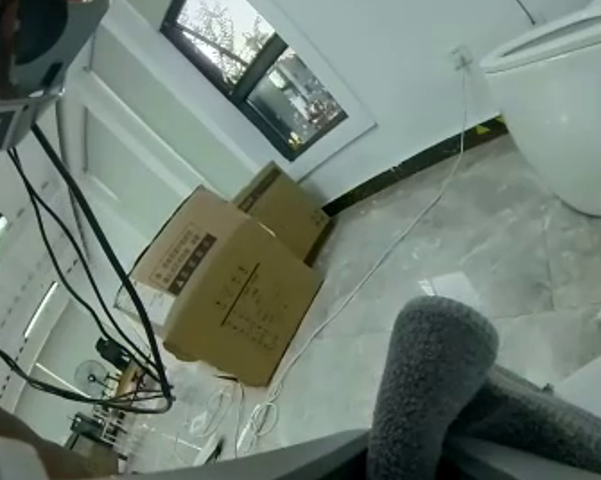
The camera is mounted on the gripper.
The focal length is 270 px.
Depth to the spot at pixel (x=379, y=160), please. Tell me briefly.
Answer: Estimated at 1.54 meters.
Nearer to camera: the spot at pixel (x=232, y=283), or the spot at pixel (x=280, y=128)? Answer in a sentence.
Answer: It looks like the spot at pixel (x=232, y=283) is nearer.
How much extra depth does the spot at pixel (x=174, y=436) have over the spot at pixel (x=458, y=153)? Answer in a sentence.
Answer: That's about 0.41 meters.
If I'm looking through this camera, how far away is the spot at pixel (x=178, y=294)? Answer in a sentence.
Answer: I'd say 0.98 meters.
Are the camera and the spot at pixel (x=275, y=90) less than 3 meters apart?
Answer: yes
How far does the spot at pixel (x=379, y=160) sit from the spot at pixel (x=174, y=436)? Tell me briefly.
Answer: Around 2.24 meters.
